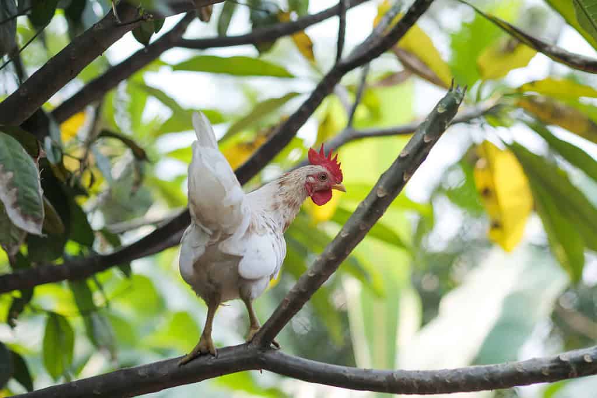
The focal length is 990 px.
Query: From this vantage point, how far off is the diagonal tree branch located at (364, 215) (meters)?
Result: 1.33 metres
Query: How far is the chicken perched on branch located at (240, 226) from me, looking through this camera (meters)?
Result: 1.38 metres
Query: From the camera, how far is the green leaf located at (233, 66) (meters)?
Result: 2.08 metres
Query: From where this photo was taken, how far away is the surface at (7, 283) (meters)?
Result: 1.61 metres
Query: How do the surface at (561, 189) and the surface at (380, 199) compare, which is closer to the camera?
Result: The surface at (380, 199)
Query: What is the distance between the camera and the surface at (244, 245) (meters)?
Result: 1.40 metres
